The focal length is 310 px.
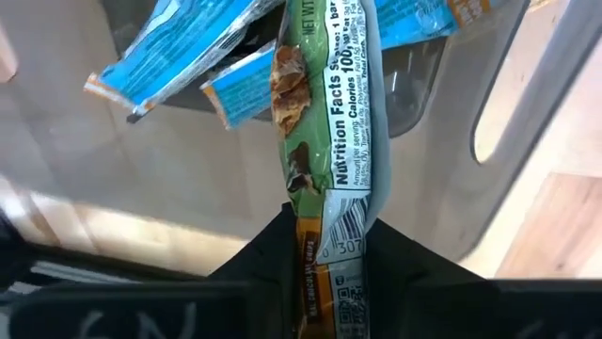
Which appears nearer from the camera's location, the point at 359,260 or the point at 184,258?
the point at 359,260

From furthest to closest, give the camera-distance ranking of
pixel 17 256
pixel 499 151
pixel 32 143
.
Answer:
pixel 17 256
pixel 32 143
pixel 499 151

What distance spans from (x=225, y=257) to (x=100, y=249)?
0.465ft

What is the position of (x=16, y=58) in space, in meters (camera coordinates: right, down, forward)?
(-0.188, -0.072, 0.202)

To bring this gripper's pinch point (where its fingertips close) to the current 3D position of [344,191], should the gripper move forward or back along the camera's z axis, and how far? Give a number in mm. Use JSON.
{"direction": "back", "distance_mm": 30}

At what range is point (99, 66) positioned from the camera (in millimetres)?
189

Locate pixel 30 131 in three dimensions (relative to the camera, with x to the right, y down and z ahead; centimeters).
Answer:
(-20.9, -2.8, 23.7)

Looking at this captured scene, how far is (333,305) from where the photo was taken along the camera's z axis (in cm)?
7.9

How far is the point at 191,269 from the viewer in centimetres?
28.5

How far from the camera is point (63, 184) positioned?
262 millimetres

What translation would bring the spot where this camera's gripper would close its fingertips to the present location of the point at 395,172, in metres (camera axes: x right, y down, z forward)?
(0.047, -0.015, 0.073)

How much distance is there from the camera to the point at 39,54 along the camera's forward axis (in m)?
0.196

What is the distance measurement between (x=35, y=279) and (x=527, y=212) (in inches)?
17.93

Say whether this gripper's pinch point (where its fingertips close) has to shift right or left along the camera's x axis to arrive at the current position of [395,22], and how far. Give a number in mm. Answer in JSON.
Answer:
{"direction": "right", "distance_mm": 26}

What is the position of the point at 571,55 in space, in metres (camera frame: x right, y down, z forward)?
(0.118, -0.048, 0.132)

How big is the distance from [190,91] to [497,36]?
0.159 m

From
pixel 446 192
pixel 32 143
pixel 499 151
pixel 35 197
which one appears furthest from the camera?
pixel 35 197

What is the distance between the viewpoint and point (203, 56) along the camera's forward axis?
0.139 m

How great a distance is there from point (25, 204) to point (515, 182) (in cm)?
40.6

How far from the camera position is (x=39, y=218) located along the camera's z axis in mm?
302

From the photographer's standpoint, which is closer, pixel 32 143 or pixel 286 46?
pixel 286 46

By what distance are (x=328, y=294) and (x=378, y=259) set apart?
0.053 ft

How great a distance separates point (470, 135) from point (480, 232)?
0.069 meters

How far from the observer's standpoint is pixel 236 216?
23.3cm

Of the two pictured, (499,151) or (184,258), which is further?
(184,258)

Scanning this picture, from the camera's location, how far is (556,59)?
0.134 m

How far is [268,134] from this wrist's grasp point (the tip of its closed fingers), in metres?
0.092
